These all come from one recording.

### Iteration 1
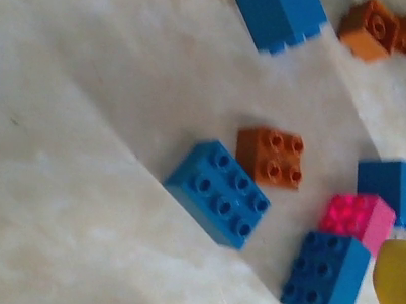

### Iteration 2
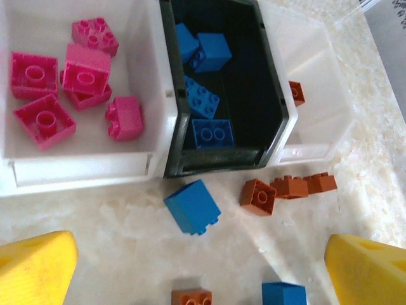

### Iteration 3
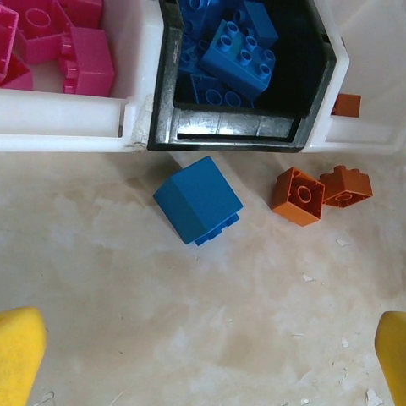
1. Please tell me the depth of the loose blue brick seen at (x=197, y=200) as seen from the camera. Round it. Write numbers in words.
Nineteen centimetres.
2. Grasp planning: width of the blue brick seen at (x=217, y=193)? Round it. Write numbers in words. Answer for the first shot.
Three centimetres.
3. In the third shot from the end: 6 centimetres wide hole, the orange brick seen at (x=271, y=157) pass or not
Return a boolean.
True
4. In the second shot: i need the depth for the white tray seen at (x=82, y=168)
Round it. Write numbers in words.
Eighteen centimetres.
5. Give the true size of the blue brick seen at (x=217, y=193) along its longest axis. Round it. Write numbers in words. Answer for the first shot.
Five centimetres.
